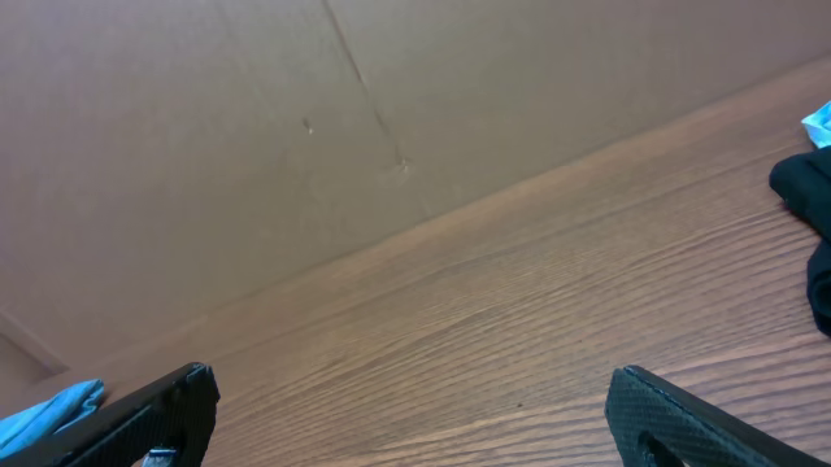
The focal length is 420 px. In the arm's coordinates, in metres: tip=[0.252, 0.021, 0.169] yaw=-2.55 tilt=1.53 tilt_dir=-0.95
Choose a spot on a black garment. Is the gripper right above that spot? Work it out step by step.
Black garment: pixel (800, 174)
Where the gripper would land: below the image
Gap right in the image ≈ 0.249 m
Gap up in the image ≈ 0.238 m
Image right, in the arm's axes = (cos(yaw), sin(yaw)) = (cos(-2.55), sin(-2.55)) = (-0.830, -0.558)
Image up, in the arm's axes = (-sin(yaw), cos(yaw)) = (0.558, -0.830)
Move = gap right * image right + gap up * image up = 0.249 * (-0.830, -0.558) + 0.238 * (0.558, -0.830) = (-0.074, -0.336) m
Goal = tip + move = (0.252, 0.021) + (-0.074, -0.336) = (0.178, -0.315) m
Distance to move = sqrt((-0.074)^2 + (-0.336)^2) = 0.344 m
Lined up (within 0.02 m)? 0.344 >= 0.02, so no
